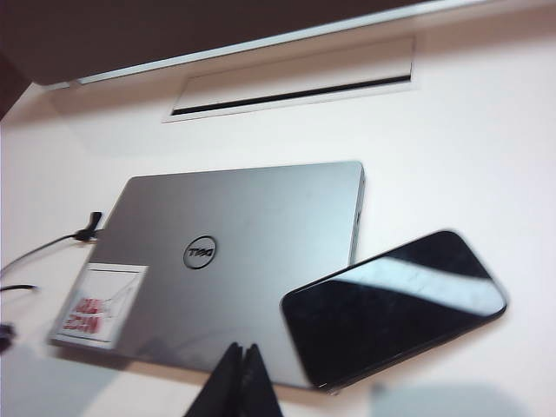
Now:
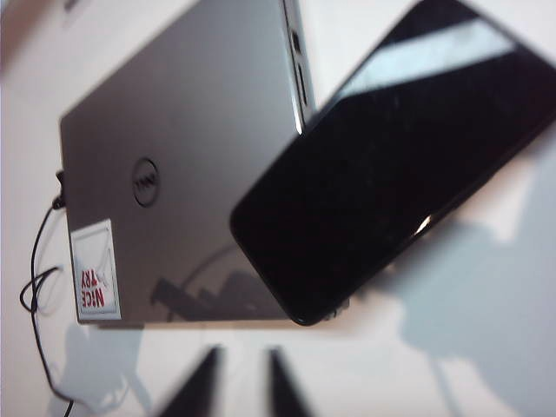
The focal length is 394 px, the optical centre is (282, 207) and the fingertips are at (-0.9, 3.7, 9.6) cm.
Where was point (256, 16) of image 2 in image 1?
[339, 193]
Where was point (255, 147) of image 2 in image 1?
[308, 265]
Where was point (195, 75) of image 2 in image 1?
[279, 205]
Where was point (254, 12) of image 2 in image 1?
[339, 190]
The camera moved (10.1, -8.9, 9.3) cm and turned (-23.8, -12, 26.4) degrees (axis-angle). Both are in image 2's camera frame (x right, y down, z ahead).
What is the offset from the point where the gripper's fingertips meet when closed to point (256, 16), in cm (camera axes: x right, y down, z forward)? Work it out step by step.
In image 1: (339, 193)
Lens distortion: small
Corrected for the turn = (339, 193) rotated by (23.8, 12, -26.4) degrees = (381, -35)
Shift in x = 381 - 256 = 125 px
Pixels from centre = 381 - 282 = 99 px
Depth = (focal length * move right - pixels from centre * move ahead) / shift = (394 * 10.1 - 99 * 9.3) / 125 = (3979.4 - 920.7) / 125 = 3058.7 / 125 = 24.5 cm
Right of the camera = (x - centre x) * depth / focal length = (256 - 282) * 24.5 / 394 = -1.6 cm
Down from the camera = (y - centre y) * depth / focal length = (16 - 207) * 24.5 / 394 = -11.9 cm
From the fingertips = (right, down, depth) - fingertips = (-1.6, -11.9, 24.5) - (-0.9, 3.7, 9.6) = (-0.7, -15.6, 14.9) cm
Would closing now pinch that exact spot? no
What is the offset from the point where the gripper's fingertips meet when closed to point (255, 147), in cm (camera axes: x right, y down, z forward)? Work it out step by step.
In image 1: (308, 265)
Lens distortion: small
Corrected for the turn = (308, 265) rotated by (23.8, 12, -26.4) degrees = (380, 63)
Shift in x = 380 - 255 = 125 px
Pixels from centre = 380 - 282 = 98 px
Depth = (focal length * move right - pixels from centre * move ahead) / shift = (394 * 10.1 - 98 * 9.3) / 125 = (3979.4 - 911.4) / 125 = 3068 / 125 = 24.5 cm
Right of the camera = (x - centre x) * depth / focal length = (255 - 282) * 24.5 / 394 = -1.7 cm
Down from the camera = (y - centre y) * depth / focal length = (147 - 207) * 24.5 / 394 = -3.7 cm
From the fingertips = (right, down, depth) - fingertips = (-1.7, -3.7, 24.5) - (-0.9, 3.7, 9.6) = (-0.8, -7.4, 14.9) cm
Would closing now pinch that exact spot? no
